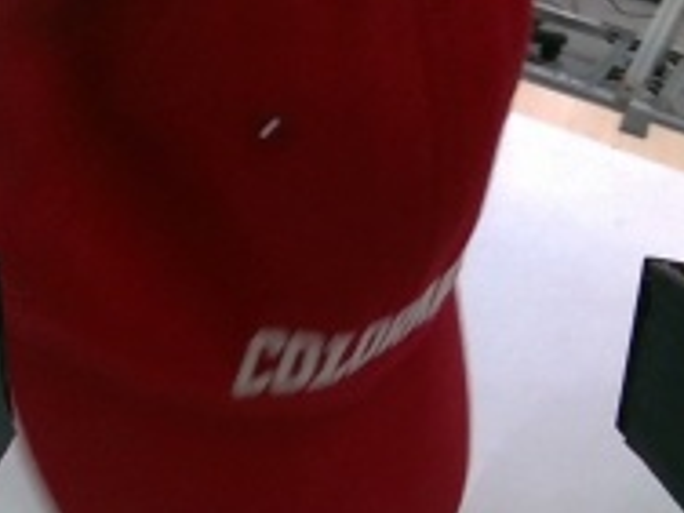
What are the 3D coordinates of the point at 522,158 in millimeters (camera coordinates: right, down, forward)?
(116, -65, 539)

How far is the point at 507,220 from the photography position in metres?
0.47

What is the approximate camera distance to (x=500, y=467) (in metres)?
0.31

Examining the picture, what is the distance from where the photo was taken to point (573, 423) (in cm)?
34.4

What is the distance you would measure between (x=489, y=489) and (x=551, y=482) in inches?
1.06

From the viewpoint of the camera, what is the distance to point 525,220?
475 millimetres

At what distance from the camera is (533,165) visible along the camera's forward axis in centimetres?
53.2

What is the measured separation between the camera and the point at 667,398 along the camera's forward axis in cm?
9.6

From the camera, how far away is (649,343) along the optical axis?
0.10m

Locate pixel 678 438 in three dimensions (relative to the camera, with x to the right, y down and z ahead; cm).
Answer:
(3.7, 2.1, 9.4)

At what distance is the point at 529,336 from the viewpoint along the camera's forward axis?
1.268ft

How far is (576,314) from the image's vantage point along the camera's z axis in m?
0.41

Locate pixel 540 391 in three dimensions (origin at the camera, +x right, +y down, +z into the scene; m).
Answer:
(0.084, 0.058, 0.356)

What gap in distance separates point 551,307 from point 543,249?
0.173 feet
